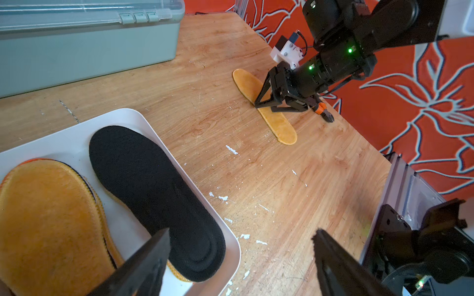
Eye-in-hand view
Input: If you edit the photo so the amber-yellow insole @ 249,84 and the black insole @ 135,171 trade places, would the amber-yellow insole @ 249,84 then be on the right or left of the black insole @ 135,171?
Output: left
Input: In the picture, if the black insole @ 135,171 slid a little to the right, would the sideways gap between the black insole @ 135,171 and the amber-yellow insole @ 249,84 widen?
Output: no
